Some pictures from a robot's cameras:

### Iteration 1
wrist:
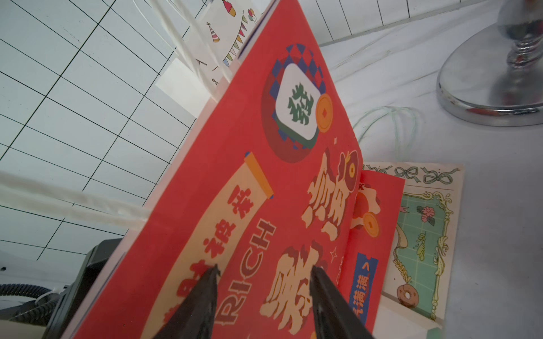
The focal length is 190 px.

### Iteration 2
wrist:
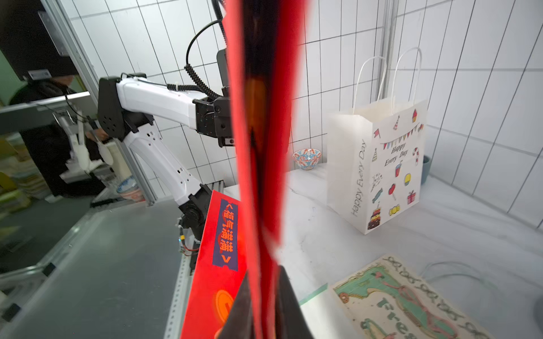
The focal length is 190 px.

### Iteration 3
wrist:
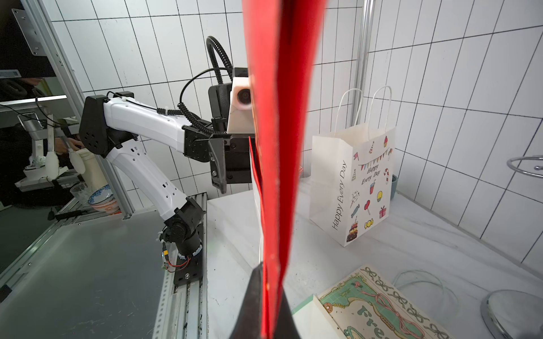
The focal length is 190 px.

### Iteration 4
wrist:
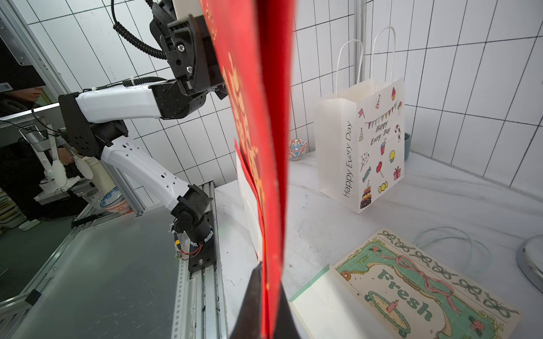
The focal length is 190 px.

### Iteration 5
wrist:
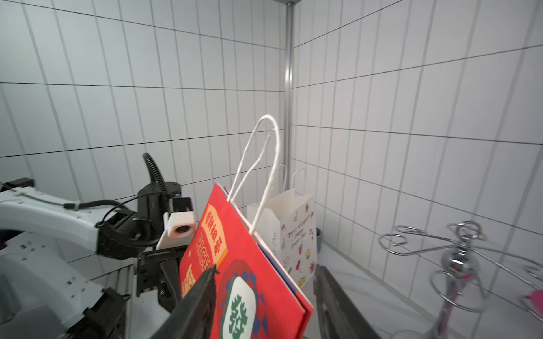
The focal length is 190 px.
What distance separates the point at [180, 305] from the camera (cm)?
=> ~6.9 cm
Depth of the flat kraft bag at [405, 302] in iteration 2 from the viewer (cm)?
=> ~33.8 cm
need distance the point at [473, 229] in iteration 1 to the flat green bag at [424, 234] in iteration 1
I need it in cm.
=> ~4.1 cm
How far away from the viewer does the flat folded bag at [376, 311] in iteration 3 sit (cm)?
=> ~37.3 cm
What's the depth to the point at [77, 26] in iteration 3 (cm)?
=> ~51.4 cm
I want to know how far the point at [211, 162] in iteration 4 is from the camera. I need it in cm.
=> ~78.9 cm
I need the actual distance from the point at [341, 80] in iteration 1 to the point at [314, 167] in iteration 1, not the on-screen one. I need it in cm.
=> ~35.3 cm
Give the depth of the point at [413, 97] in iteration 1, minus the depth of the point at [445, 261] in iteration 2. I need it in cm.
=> -9.0 cm
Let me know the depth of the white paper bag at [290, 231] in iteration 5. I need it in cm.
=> ~51.6 cm
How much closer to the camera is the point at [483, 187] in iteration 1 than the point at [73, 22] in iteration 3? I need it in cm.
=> 30.7 cm
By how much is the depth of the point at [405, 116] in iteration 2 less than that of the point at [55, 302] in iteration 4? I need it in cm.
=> 8.8 cm
